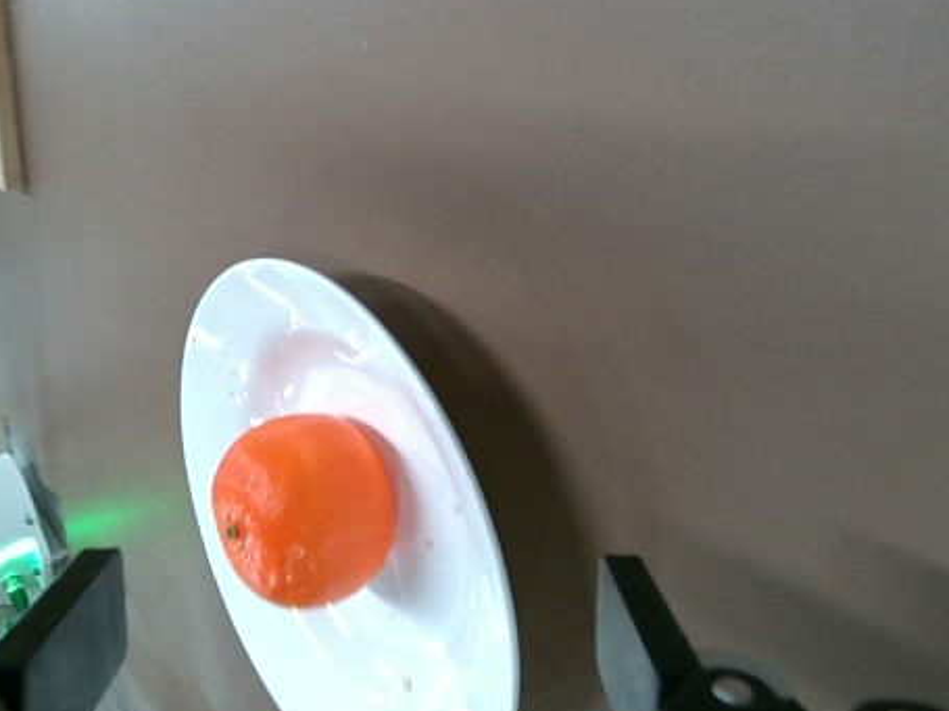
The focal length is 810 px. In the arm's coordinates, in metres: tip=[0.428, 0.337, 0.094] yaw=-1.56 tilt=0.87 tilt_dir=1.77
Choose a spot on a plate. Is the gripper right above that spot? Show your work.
Plate: at (397, 680)
Where the gripper would land: (651, 427)
Error right in the image ≈ -0.103 m
Error up in the image ≈ -0.147 m
Image right, in the arm's axes = (cos(yaw), sin(yaw)) = (cos(-1.56), sin(-1.56)) = (0.011, -1.000)
Image up, in the arm's axes = (-sin(yaw), cos(yaw)) = (1.000, 0.011)
Move = error right · image right + error up · image up = -0.103 · (0.011, -1.000) + (-0.147) · (1.000, 0.011) = (-0.148, 0.101) m
Target = tip + move = (0.428, 0.337) + (-0.148, 0.101) = (0.280, 0.438) m
Length of the move = √((-0.148)² + 0.101²) = 0.179 m
Lined up (within 0.02 m)? 0.179 ≥ 0.02, so no
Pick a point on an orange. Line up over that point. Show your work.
Orange: at (303, 488)
Where the gripper would land: (651, 427)
Error right in the image ≈ -0.110 m
Error up in the image ≈ -0.048 m
Image right, in the arm's axes = (cos(yaw), sin(yaw)) = (cos(-1.56), sin(-1.56)) = (0.011, -1.000)
Image up, in the arm's axes = (-sin(yaw), cos(yaw)) = (1.000, 0.011)
Move = error right · image right + error up · image up = -0.110 · (0.011, -1.000) + (-0.048) · (1.000, 0.011) = (-0.049, 0.109) m
Target = tip + move = (0.428, 0.337) + (-0.049, 0.109) = (0.379, 0.446) m
Length of the move = √((-0.049)² + 0.109²) = 0.120 m
Lined up already (within 0.02 m)? 0.120 ≥ 0.02, so no
